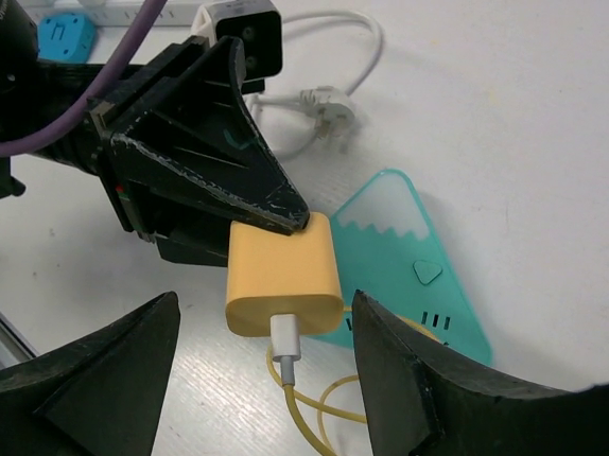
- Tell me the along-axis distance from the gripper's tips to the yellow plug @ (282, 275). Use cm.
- ~0.9 cm
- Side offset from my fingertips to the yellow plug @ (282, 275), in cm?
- right by 0.7 cm
